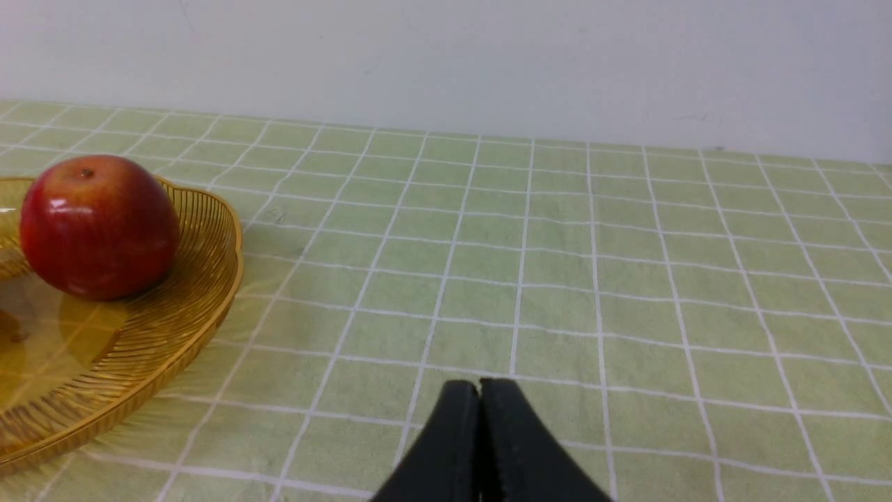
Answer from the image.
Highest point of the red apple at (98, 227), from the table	7.5 cm
